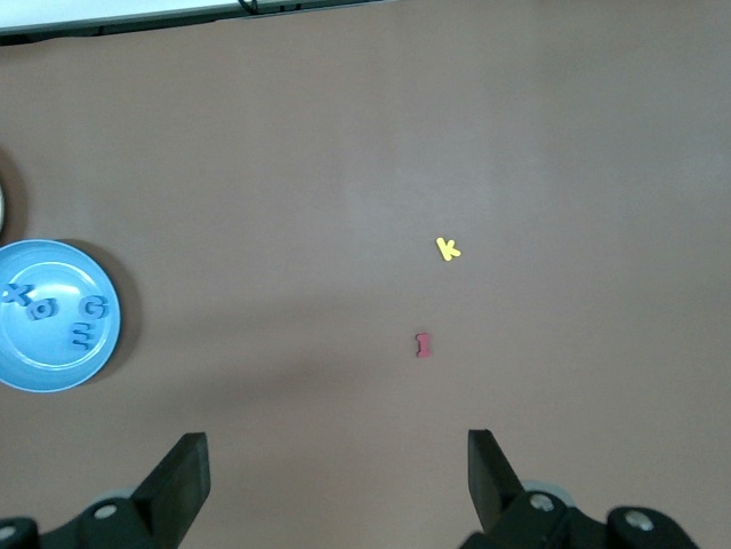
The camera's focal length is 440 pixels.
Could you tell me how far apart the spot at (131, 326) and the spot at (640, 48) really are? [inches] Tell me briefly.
It's about 30.9 in.

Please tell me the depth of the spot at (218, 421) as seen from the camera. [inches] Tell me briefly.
Looks like 23.7 in.

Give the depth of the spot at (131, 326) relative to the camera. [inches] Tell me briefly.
It's 23.3 in away.

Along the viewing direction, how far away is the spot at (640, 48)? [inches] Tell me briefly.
The depth is 23.4 in.

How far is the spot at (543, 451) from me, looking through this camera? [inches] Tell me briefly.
The depth is 24.4 in.

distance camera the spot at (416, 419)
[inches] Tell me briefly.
I'd say 24.1 in.

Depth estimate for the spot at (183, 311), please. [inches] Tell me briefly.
The depth is 23.4 in.

